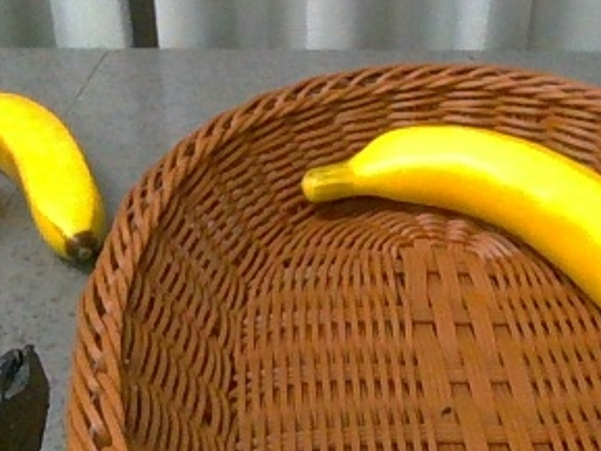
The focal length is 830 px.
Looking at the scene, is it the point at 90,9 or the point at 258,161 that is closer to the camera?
the point at 258,161

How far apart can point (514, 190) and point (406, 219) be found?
0.180 feet

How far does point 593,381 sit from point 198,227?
16.2 centimetres

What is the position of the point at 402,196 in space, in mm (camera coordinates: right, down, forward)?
(47, -14, 381)

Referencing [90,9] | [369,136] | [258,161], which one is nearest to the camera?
[258,161]

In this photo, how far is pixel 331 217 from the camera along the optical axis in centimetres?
38.8

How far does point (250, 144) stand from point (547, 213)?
131 mm

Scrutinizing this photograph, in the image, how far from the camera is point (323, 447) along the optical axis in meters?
0.279

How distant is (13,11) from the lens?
64.1 cm

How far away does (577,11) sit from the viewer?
63.4 centimetres

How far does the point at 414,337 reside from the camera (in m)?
0.325

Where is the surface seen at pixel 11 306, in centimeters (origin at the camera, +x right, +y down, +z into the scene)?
(-12.5, 3.5, 35.8)

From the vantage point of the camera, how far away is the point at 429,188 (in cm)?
37.5

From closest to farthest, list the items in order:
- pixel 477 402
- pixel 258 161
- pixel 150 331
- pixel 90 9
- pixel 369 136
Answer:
pixel 150 331
pixel 477 402
pixel 258 161
pixel 369 136
pixel 90 9

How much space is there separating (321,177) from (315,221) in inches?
0.88

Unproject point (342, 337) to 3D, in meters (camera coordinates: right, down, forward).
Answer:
(0.016, 0.043, 0.324)

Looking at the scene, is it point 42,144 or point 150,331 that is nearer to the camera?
point 150,331

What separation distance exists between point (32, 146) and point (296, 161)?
13.2cm

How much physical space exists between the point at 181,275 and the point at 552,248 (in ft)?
0.501

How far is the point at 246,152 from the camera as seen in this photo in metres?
0.369

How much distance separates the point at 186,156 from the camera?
1.114ft

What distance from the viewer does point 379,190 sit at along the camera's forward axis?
1.247 ft
